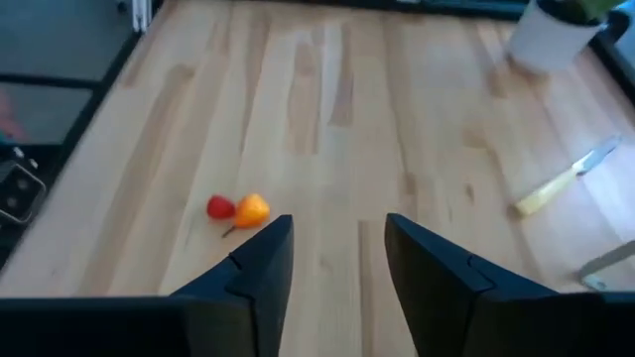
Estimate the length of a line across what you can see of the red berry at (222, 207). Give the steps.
Actual size ≈ 2.6 cm
Opposite edges: (206, 207), (234, 207)
Size in pixels = 234 − 206 = 28 px
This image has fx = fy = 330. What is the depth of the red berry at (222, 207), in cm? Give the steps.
Distance from the camera = focal length × actual size / size in pixels = 330 × 2.6 / 28 = 30.6 cm
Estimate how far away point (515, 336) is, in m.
0.049
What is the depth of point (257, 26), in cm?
51.8
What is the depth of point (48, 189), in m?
0.323
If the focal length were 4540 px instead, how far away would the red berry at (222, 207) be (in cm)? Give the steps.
Distance from the camera = focal length × actual size / size in pixels = 4540 × 2.6 / 28 = 421.6 cm
